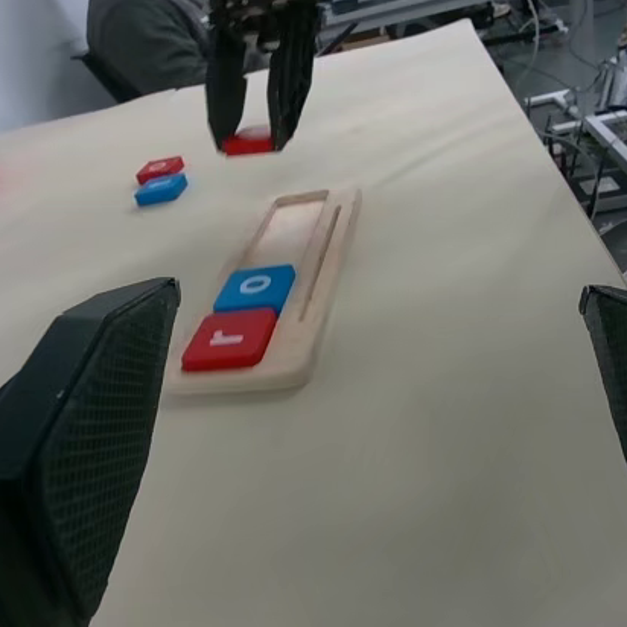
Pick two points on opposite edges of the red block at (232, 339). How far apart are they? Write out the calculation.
True size ~ 3.0 cm
Edge pixels: (189, 344), (269, 336)
Apparent size = sqrt((269 - 189)**2 + (344 - 336)**2) = 80 px
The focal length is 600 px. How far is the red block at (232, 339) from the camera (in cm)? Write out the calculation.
Distance from the camera = focal length * true size / apparent size = 600 * 3.0 / 80 = 22.5 cm
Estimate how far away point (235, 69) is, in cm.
32.8
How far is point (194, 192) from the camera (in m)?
0.377
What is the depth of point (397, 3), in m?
1.253
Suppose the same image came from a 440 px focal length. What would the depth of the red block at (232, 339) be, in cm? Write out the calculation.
Distance from the camera = focal length * true size / apparent size = 440 * 3.0 / 80 = 16.5 cm
